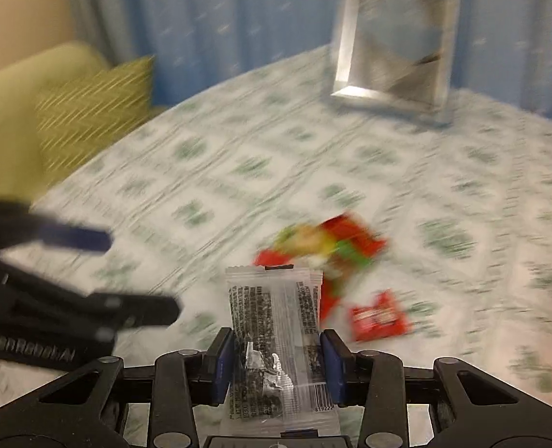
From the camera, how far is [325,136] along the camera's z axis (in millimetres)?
414

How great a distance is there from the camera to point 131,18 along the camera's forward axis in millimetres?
1025

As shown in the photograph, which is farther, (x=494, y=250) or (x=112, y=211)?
(x=112, y=211)

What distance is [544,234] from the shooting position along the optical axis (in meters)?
0.26

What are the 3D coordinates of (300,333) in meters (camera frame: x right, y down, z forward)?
(0.009, 0.041, 0.132)

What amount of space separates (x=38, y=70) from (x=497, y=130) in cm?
124.4

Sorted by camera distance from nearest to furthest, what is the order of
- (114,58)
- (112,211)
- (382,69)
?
(112,211) → (382,69) → (114,58)

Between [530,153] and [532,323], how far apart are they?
283 mm

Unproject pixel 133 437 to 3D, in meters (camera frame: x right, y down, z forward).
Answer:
(-0.075, 0.110, 0.155)

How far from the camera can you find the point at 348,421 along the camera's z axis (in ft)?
0.49

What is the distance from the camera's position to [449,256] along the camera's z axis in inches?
9.99

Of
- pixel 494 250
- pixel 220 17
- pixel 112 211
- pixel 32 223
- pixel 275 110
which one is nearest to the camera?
pixel 32 223

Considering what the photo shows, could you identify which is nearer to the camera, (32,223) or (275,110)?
(32,223)

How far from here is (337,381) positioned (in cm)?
9.4

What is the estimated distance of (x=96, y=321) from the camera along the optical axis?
0.13m

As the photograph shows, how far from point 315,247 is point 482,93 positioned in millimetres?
526

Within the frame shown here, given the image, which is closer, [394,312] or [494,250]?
[394,312]

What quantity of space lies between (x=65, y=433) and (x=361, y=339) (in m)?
0.18

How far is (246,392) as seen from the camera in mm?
119

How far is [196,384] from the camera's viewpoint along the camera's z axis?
86 millimetres

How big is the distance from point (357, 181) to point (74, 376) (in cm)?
30.2

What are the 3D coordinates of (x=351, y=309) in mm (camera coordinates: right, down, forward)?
(46, 51, 213)
